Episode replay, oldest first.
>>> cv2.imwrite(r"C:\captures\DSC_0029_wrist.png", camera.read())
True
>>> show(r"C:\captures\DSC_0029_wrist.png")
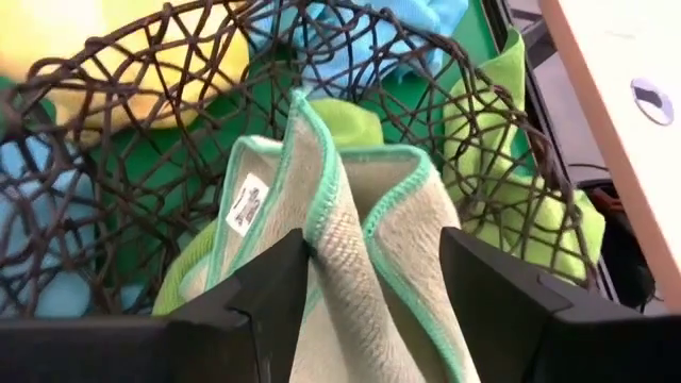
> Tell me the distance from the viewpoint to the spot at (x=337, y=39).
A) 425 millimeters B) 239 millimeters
B
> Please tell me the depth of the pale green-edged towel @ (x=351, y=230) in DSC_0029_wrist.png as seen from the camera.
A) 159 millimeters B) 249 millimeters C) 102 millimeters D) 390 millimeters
C
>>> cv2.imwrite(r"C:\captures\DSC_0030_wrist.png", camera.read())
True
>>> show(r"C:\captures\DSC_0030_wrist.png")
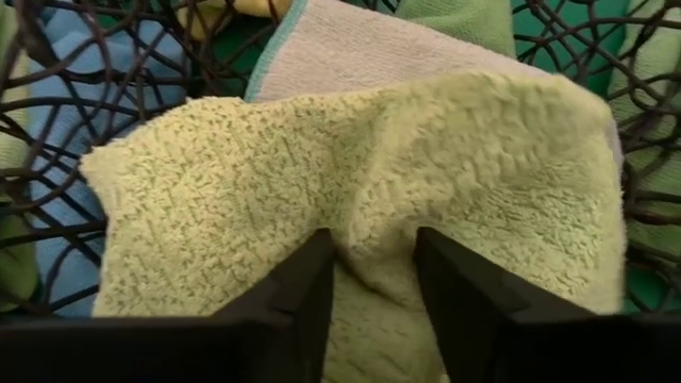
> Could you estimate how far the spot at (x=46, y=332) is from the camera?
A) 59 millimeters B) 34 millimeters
B
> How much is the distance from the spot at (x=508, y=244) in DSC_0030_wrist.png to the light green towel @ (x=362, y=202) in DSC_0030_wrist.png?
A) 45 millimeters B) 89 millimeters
A
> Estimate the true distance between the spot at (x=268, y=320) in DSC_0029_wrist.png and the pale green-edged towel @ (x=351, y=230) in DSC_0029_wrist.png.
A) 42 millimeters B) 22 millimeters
A
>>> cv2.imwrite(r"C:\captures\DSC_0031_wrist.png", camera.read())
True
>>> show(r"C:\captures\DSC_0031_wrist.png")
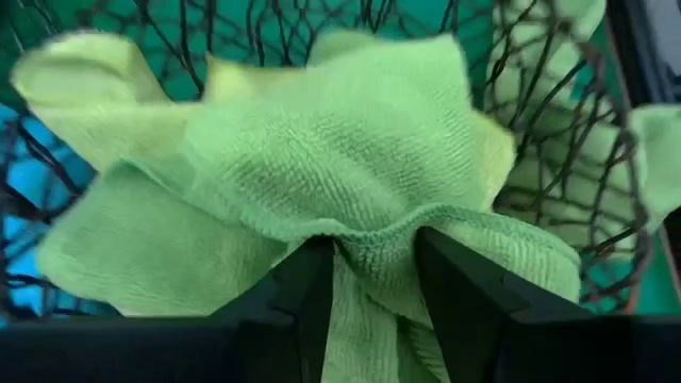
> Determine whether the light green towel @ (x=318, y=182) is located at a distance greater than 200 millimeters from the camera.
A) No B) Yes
A
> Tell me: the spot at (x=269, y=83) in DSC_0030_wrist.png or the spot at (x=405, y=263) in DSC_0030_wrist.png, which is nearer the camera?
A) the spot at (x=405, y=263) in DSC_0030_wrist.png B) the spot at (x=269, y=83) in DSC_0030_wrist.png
A
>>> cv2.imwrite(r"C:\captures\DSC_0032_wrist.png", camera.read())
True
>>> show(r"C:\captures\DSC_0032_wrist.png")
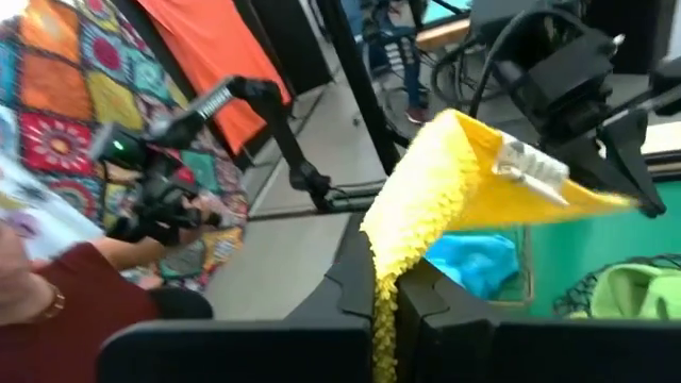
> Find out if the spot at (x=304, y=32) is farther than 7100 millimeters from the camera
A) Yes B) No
B
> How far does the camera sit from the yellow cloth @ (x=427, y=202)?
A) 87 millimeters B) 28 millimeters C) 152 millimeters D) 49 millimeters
A
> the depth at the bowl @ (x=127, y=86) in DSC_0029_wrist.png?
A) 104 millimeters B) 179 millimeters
B
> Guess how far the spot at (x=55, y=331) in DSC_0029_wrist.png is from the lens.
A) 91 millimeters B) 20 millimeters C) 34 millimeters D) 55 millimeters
C
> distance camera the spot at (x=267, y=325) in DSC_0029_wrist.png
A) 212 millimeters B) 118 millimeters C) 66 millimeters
C
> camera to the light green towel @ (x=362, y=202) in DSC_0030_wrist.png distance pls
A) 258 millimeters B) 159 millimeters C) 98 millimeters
C
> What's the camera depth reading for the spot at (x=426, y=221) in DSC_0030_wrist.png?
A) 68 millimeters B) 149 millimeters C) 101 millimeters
C
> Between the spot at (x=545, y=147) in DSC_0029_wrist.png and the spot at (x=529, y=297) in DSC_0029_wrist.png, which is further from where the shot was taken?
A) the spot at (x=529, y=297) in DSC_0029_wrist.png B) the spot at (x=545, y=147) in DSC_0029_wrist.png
B
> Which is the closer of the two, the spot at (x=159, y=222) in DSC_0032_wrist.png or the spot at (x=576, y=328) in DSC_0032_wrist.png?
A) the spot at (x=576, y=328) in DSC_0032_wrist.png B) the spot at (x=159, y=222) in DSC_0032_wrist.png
A
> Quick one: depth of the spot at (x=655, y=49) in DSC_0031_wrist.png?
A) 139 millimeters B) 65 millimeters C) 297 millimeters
C
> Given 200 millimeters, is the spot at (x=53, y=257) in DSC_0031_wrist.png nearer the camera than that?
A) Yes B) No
A
